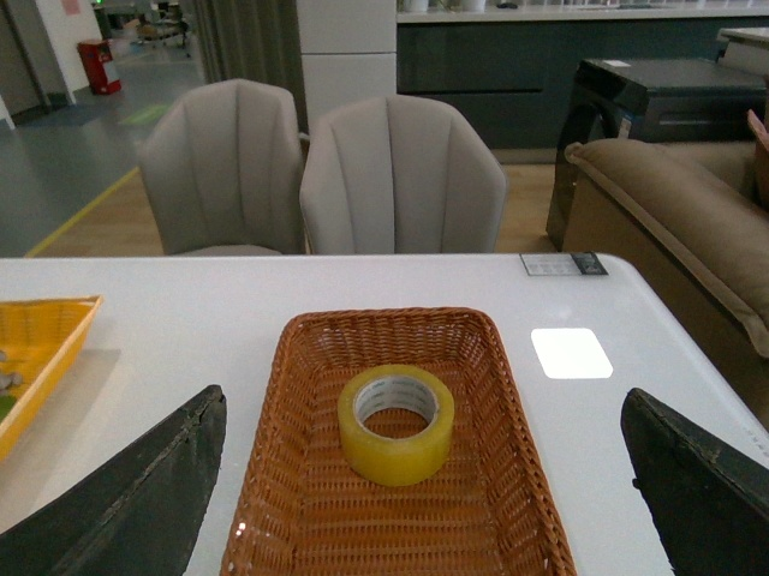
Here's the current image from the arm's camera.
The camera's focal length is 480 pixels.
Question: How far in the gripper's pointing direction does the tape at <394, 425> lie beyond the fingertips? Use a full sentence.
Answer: Along the gripper's pointing direction, the tape at <394, 425> lies ahead of the fingertips by 288 mm.

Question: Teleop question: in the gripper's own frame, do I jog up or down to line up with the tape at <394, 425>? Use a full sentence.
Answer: To aim directly at the tape at <394, 425>, the end effector must shift, in its own frame, down.

